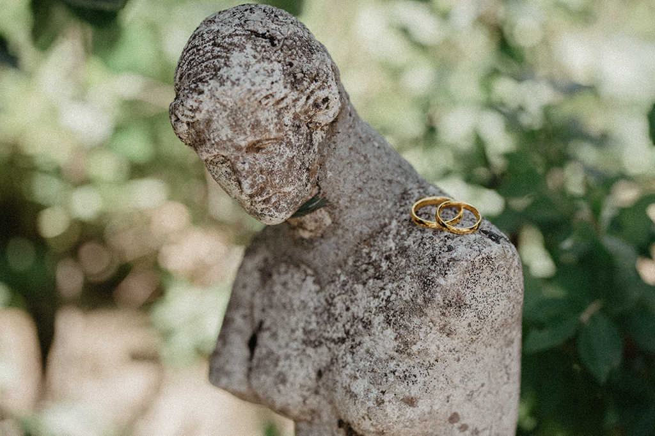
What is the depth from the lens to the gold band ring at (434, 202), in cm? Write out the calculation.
Edges: (411, 218), (454, 200)
Physical span parallel to the image plane ≈ 2.2 cm
Span in the image = sqrt((454 - 411)^2 + (218 - 200)^2) = 47 px
Focal length ≈ 780 px
Depth = focal length * physical span / span in the image = 780 * 2.2 / 47 = 36.5 cm
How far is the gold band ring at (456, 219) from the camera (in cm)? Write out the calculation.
Edges: (435, 216), (481, 216)
Physical span parallel to the image plane ≈ 2.1 cm
Span in the image = 481 - 435 = 46 px
Depth = focal length * physical span / span in the image = 780 * 2.1 / 46 = 35.6 cm
